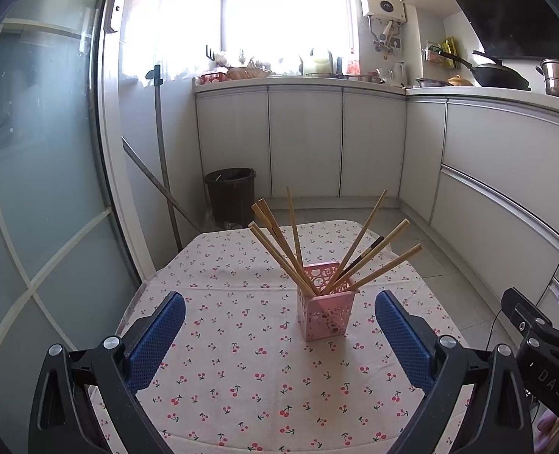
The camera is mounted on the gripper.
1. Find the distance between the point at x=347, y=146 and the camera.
~122.7 centimetres.
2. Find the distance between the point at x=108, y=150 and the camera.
~35.8 centimetres.
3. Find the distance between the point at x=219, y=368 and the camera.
~29.2 centimetres.
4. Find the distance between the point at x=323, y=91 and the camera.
~108.5 centimetres.
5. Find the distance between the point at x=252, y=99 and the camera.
~110.6 centimetres.
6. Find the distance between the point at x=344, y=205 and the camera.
~140.3 centimetres.
